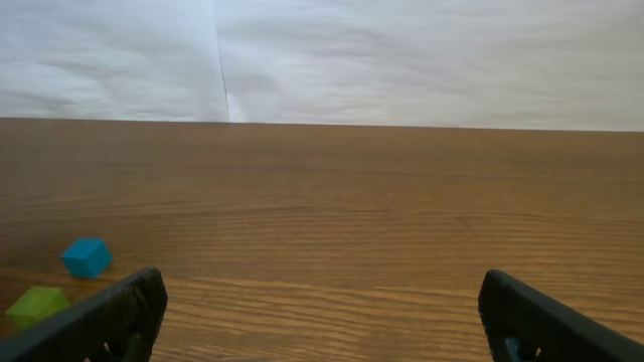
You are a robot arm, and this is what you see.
Input: Where do I need to move, side to side and up and down, to be pointing at the small green cube seen at (43, 301) (mm)? Return JSON. Use signs: + is right and up.
Output: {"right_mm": -226, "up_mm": -135}
Input: What's the distance from the claw tips to the small blue plastic cube seen at (86, 256) (mm)? Return JSON.
Output: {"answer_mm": 310}
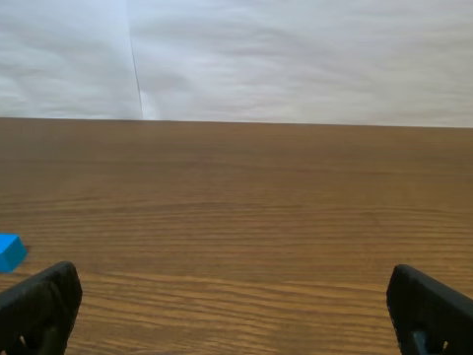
Input: What's the distance from the claw tips to the small blue plastic cube seen at (2, 251) (mm)? Return JSON.
Output: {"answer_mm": 310}
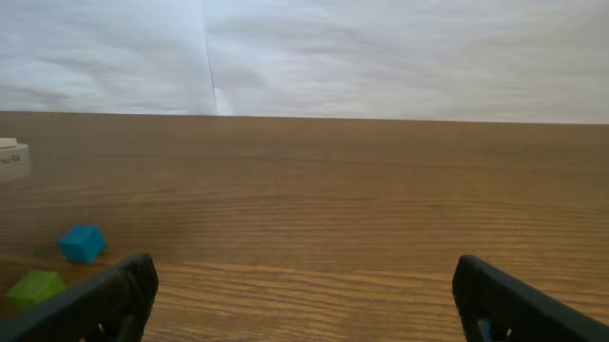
Input: What's the distance from the claw tips to the small blue plastic cube seen at (83, 242) (mm)? Return JSON.
Output: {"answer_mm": 310}
